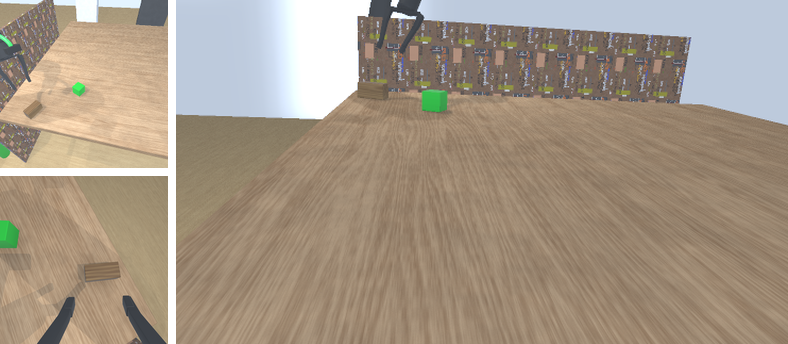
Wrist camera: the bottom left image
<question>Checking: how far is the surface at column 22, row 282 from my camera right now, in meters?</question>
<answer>0.285 m</answer>
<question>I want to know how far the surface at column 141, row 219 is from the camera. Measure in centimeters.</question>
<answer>134.1 cm</answer>
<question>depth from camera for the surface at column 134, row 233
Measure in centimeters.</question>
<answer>129.3 cm</answer>
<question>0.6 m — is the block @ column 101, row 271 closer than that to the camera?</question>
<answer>yes</answer>
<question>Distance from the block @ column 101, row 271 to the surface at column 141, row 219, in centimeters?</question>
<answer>136.4 cm</answer>
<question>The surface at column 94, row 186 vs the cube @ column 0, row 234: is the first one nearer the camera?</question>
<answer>no</answer>
